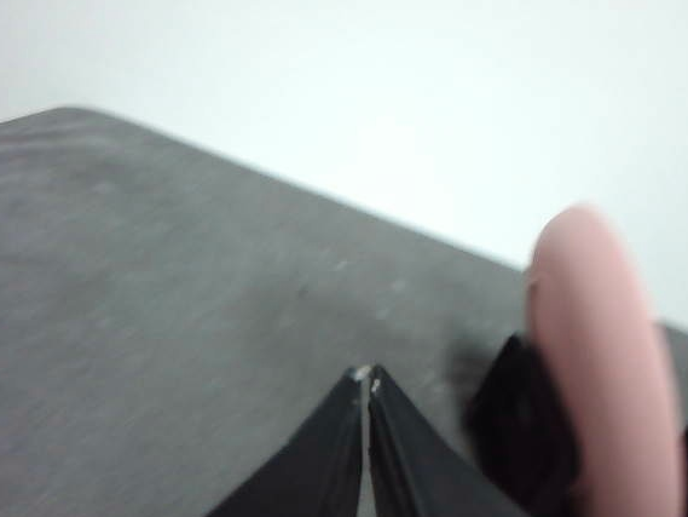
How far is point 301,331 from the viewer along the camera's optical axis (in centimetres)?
43.0

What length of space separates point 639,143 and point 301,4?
0.450 meters

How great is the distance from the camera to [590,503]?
27.0 cm

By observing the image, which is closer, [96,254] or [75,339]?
[75,339]

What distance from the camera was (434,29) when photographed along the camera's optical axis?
0.647 meters

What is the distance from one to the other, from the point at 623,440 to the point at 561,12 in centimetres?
55.0

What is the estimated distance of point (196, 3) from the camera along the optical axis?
659mm

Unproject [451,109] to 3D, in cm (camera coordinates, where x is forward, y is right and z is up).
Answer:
(68.2, 13.5, 18.7)

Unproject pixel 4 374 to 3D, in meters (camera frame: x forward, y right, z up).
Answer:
(0.297, -0.178, -0.061)

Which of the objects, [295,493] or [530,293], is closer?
[295,493]

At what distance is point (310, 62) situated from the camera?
0.675 meters

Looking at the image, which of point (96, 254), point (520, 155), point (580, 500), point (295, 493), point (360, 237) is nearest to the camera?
point (295, 493)

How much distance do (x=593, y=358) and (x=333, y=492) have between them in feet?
0.679

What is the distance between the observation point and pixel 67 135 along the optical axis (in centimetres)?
61.6

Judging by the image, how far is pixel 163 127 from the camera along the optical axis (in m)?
0.723

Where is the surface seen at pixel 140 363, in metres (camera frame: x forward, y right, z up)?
(0.339, -0.122, -0.064)

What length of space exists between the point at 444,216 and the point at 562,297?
0.465 m

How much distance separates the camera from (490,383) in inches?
15.18

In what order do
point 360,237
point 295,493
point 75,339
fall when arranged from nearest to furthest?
point 295,493, point 75,339, point 360,237

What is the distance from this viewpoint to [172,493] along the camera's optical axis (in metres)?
0.268

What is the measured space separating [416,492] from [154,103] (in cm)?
72.2

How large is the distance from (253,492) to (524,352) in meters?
0.303

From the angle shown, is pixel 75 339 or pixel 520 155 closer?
pixel 75 339
